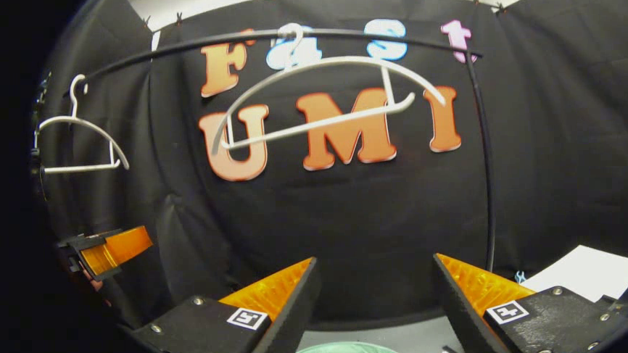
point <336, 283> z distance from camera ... 97.5 centimetres
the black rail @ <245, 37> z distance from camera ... 28.9 centimetres
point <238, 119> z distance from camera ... 92.6 centimetres
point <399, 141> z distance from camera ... 87.8 centimetres
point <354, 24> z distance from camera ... 82.2 centimetres
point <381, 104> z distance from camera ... 87.8 centimetres
